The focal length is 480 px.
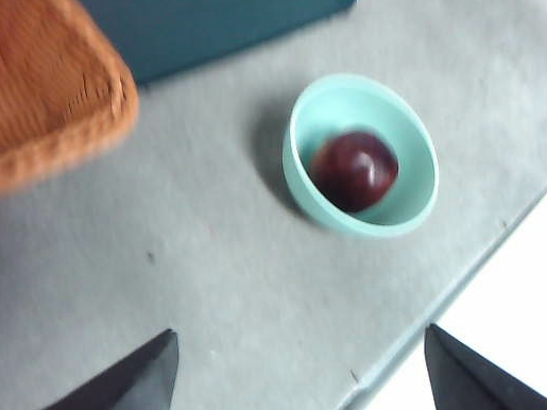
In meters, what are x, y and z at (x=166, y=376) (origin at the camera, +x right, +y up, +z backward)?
(-0.025, -0.040, -0.112)

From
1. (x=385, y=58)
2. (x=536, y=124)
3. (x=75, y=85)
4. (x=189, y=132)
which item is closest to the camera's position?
(x=75, y=85)

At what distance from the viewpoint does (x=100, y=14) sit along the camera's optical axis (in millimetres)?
352

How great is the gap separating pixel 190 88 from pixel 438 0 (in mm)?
322

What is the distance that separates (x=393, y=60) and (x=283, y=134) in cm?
15.9

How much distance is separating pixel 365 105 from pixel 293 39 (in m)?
0.095

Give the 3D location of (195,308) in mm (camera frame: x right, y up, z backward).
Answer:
(-48, -65, -303)

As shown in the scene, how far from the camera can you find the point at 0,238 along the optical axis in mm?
277

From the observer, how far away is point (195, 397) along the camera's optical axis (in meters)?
0.283

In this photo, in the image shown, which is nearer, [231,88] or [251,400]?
[251,400]

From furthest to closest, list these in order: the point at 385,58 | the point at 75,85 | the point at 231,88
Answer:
the point at 385,58
the point at 231,88
the point at 75,85

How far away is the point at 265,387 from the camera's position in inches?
11.81

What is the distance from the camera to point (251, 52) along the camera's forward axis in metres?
0.396

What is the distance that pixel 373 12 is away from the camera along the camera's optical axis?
477 mm

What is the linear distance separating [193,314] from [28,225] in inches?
4.22

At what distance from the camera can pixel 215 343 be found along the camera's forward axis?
0.299 metres

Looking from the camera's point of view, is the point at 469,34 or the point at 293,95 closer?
the point at 293,95

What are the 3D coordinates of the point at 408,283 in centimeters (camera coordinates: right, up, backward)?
(10.6, -6.2, -37.3)

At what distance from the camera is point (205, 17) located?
388mm

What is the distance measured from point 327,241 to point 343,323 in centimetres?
6.1

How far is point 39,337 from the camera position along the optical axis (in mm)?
266

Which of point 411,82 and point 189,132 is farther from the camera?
point 411,82

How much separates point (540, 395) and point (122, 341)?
242mm
